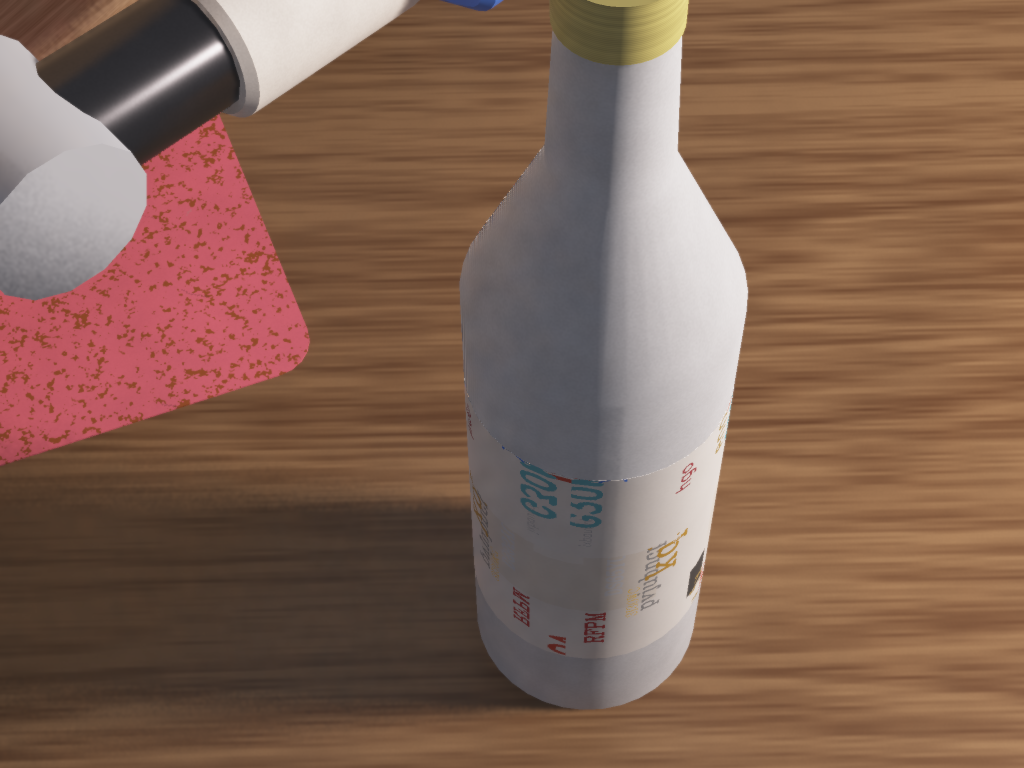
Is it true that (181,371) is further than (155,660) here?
Yes

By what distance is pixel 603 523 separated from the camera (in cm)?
50.1

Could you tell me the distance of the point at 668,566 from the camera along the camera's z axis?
0.536 meters

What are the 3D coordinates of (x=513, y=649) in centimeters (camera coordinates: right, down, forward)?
(0.0, 8.7, 58.9)

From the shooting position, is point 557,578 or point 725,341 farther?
point 557,578

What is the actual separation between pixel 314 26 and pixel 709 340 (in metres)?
0.179

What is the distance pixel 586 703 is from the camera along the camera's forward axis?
602mm

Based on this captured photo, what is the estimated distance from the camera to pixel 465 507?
65.1 centimetres

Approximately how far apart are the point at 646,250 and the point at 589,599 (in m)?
0.146

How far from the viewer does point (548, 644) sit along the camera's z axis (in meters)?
0.570

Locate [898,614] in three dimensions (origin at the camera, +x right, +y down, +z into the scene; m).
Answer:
(0.135, 0.080, 0.625)

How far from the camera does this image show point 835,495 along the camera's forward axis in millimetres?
652

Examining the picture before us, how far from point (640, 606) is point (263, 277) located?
0.782 ft

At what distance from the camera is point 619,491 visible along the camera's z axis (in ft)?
1.597

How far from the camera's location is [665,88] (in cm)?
39.7

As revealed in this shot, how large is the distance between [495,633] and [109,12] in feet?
0.991
